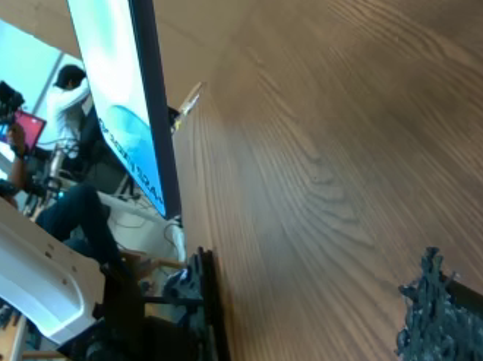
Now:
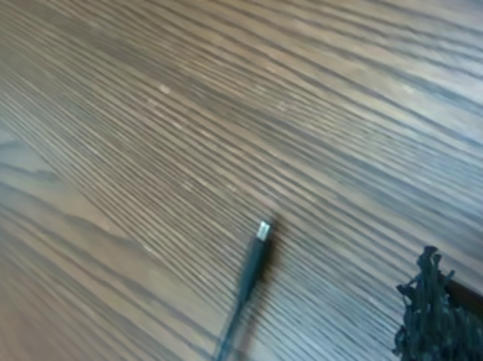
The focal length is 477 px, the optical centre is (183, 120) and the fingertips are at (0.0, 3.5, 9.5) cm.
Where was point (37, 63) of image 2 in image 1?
[422, 198]
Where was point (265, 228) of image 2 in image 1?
out of view
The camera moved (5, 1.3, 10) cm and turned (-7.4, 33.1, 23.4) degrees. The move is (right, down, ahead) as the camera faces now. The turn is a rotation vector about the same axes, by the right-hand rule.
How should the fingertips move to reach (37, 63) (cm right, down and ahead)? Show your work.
In image 1: (422, 198)
Lens distortion: small
Corrected for the turn = (422, 198) rotated by (7.4, -33.1, -23.4) degrees = (133, 94)
Disparity in x = 133 - 37 = 96 px
Pixels from centre = 133 - 183 = -50 px
Depth = (focal length * move right - pixels from centre * move ahead) / disparity = (477 * 5 - (-50) * 10) / 96 = (2385 - (-500)) / 96 = 2885 / 96 = 30.1 cm
Right of the camera = (x - centre x) * depth / focal length = (37 - 183) * 30.1 / 477 = -9.2 cm
Down from the camera = (y - centre y) * depth / focal length = (63 - 120) * 30.1 / 477 = -3.6 cm
From the fingertips = (right, down, depth) - fingertips = (-9.2, -3.6, 30.1) - (0.0, 3.5, 9.5) = (-9.2, -7.1, 20.6) cm
Between the fingers? no
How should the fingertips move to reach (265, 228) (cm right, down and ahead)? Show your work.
In image 1: out of view, so can't triangulate
Depth ~ 19.7 cm
Right of the camera = (x - centre x) * depth / focal length = (265 - 183) * 19.7 / 477 = 3.4 cm
Down from the camera = (y - centre y) * depth / focal length = (228 - 120) * 19.7 / 477 = 4.5 cm
From the fingertips = (right, down, depth) - fingertips = (3.4, 4.5, 19.7) - (0.0, 3.5, 9.5) = (3.4, 1.0, 10.2) cm
Between the fingers? no
